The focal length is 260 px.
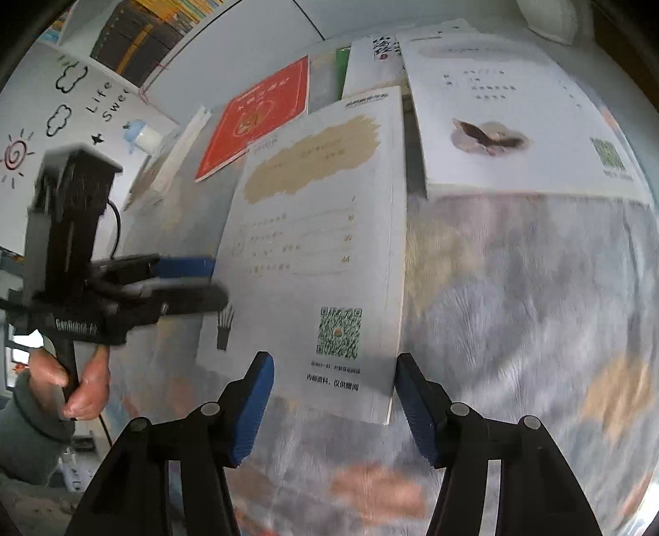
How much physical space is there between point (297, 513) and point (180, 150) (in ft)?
1.743

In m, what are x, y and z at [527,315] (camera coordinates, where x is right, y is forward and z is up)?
(0.095, 0.096, -0.020)

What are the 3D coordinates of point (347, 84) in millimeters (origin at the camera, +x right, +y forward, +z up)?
(17, 208, 181)

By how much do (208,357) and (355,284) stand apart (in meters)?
0.138

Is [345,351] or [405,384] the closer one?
[405,384]

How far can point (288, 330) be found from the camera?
0.504 feet

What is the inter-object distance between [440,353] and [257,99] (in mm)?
396

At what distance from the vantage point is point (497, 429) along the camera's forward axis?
0.058 meters

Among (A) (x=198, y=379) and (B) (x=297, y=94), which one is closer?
(A) (x=198, y=379)

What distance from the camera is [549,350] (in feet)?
0.278

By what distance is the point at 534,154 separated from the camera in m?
0.106

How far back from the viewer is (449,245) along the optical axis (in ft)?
0.419

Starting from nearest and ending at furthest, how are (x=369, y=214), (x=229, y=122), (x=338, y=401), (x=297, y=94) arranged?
(x=338, y=401) → (x=369, y=214) → (x=297, y=94) → (x=229, y=122)

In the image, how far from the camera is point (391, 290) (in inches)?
5.02

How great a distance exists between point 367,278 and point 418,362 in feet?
0.166

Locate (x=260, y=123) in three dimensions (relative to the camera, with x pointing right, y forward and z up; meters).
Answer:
(-0.082, 0.271, 0.175)

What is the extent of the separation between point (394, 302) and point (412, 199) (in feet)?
0.212

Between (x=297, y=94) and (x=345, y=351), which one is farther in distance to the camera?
(x=297, y=94)

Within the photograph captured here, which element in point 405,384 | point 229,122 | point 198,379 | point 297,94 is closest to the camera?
point 405,384

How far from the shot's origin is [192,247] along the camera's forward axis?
10.09 inches

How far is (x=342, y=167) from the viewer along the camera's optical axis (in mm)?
172

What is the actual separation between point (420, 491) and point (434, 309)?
0.097 m

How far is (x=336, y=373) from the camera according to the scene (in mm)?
129
